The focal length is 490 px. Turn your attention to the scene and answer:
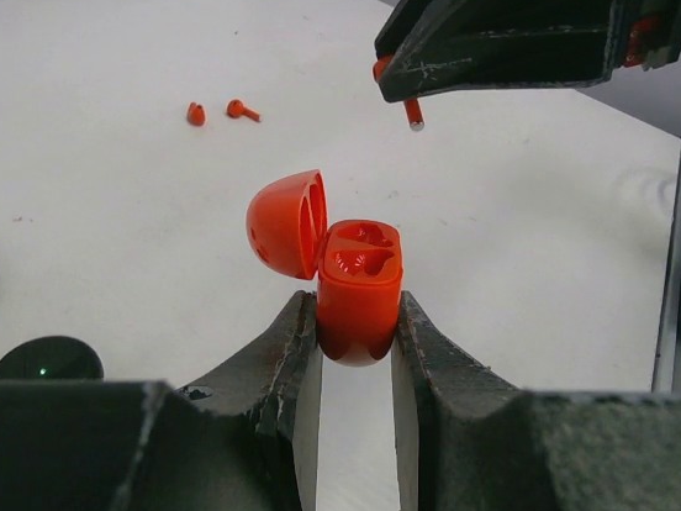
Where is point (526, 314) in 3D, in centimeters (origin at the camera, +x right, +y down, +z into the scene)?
(13.7, 4.3, 35.2)

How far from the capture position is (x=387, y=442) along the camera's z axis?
0.27 meters

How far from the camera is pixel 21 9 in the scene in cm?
49.7

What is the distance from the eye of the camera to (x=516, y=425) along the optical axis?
0.126 ft

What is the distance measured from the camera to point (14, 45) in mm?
452

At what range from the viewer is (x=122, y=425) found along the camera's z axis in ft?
0.11

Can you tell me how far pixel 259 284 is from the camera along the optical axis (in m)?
0.32

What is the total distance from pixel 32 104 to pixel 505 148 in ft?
1.45

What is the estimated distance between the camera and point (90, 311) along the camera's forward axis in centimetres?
28.6

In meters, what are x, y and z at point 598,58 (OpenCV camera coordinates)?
(0.085, -0.064, 0.153)

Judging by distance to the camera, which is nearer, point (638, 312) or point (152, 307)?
point (152, 307)

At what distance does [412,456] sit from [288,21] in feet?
2.06

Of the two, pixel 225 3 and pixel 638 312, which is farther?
pixel 225 3

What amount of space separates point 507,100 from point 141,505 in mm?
630

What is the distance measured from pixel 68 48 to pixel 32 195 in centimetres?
21.1

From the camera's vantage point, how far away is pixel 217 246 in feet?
1.11

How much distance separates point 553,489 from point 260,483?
1.67 inches

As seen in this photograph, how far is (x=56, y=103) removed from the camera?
1.341 feet

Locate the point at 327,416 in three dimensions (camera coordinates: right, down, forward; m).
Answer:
(-0.007, 0.089, 0.271)

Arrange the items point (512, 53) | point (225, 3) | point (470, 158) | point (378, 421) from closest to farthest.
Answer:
point (512, 53)
point (378, 421)
point (470, 158)
point (225, 3)

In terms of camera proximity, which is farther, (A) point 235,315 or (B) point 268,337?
(A) point 235,315

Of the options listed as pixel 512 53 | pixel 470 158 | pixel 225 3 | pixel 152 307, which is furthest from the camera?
pixel 225 3

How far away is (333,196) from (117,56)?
0.27 meters
